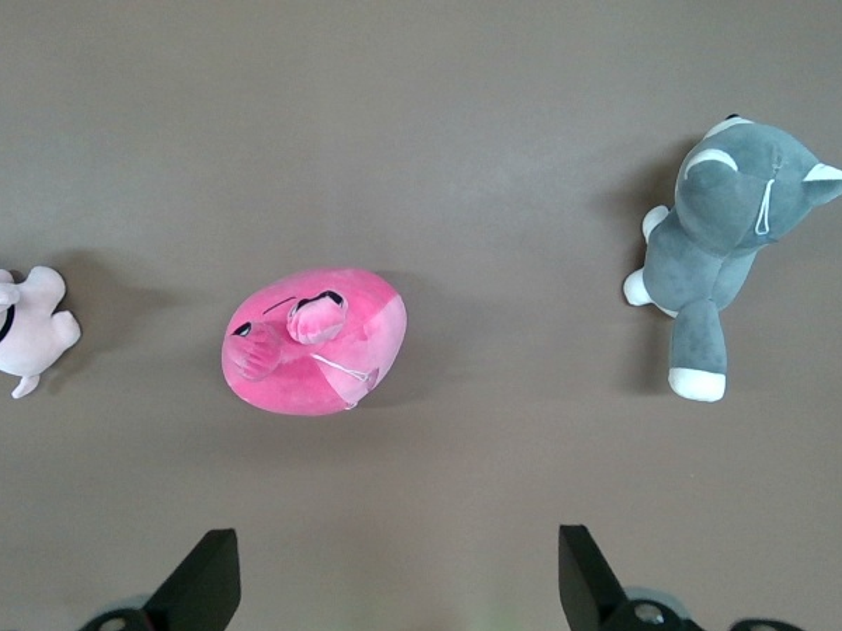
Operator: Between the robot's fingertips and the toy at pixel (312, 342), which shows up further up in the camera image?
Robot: the toy at pixel (312, 342)
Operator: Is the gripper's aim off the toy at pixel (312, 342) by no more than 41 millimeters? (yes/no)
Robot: no
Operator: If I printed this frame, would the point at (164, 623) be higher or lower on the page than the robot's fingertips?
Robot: lower
